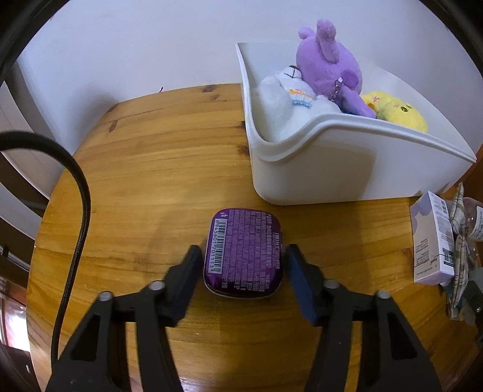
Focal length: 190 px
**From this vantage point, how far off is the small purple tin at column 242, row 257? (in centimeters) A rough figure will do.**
10 cm or so.

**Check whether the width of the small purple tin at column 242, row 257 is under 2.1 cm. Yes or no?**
No

